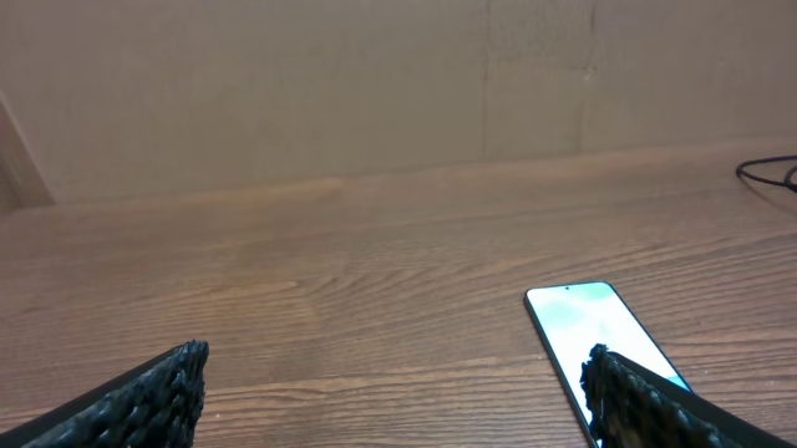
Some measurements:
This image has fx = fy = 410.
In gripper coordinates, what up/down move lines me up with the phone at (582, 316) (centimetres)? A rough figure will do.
down by 14
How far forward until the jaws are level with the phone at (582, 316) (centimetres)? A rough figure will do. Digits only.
19
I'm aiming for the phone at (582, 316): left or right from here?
right
